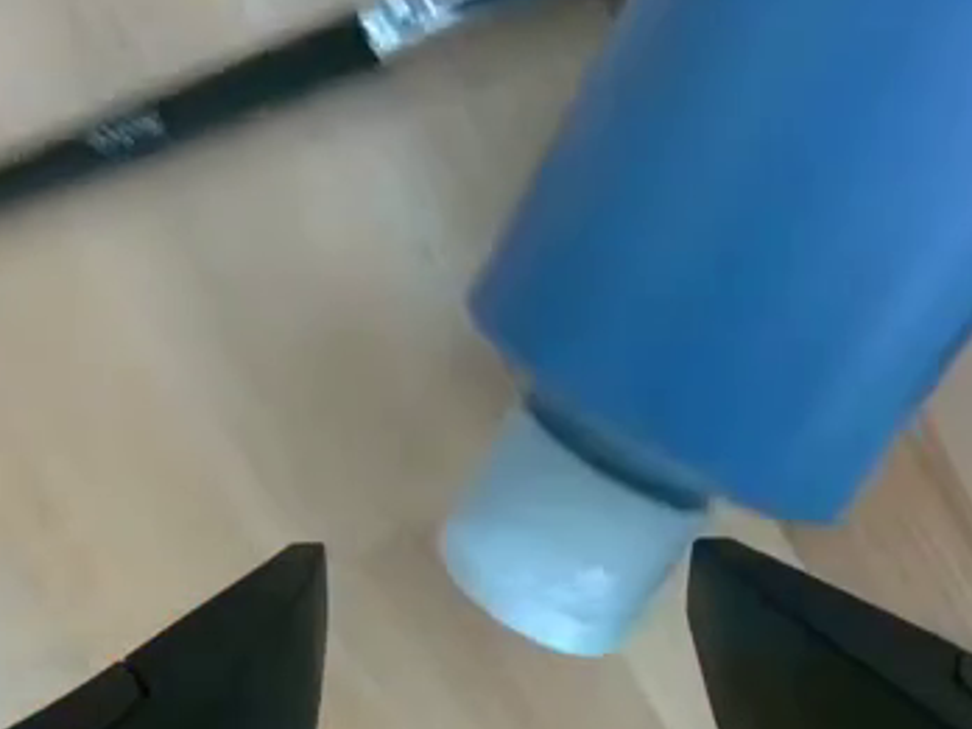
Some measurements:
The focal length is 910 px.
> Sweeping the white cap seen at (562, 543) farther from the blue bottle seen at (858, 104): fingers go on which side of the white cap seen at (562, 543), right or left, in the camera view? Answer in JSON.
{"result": "right"}
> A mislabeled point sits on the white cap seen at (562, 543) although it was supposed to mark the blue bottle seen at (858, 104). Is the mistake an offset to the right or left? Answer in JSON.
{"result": "left"}
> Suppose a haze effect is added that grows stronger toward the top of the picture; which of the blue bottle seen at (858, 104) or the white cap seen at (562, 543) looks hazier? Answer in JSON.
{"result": "the blue bottle"}
